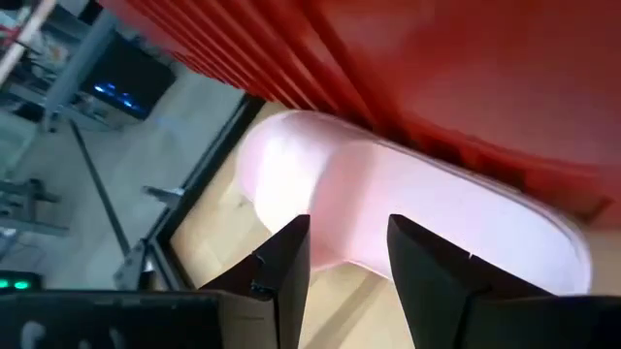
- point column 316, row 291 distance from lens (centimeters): 24.9
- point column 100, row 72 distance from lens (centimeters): 228.5
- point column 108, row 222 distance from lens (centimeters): 222.4
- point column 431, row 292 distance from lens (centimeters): 6.8
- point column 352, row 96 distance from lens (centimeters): 18.7
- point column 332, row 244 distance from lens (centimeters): 21.2
